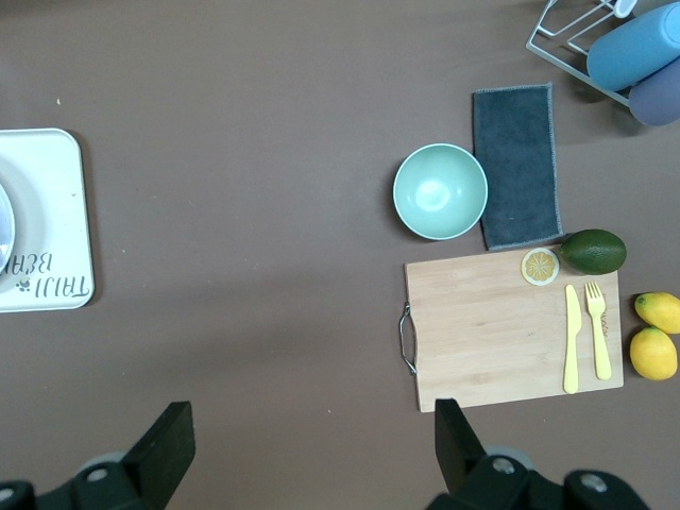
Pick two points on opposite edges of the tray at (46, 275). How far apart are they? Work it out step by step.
True size: about 26.5 cm
Opposite edges: (47, 129), (47, 309)
Size in the image = 309 - 129 = 180 px
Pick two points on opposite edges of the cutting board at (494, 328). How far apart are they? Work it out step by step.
True size: about 32.1 cm
Opposite edges: (415, 337), (618, 315)
Size in the image = sqrt((618 - 415)^2 + (337 - 315)^2) = 204 px
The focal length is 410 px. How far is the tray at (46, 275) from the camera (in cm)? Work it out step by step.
Depth = focal length * true size / size in the image = 410 * 26.5 / 180 = 60.4 cm
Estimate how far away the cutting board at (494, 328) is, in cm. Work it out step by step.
Depth = focal length * true size / size in the image = 410 * 32.1 / 204 = 64.5 cm
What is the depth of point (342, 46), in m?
0.596
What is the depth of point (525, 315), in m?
0.629
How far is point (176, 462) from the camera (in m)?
0.133
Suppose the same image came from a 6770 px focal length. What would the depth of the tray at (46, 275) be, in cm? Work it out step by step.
Depth = focal length * true size / size in the image = 6770 * 26.5 / 180 = 996.7 cm
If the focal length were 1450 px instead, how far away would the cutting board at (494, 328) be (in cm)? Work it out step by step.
Depth = focal length * true size / size in the image = 1450 * 32.1 / 204 = 228.2 cm
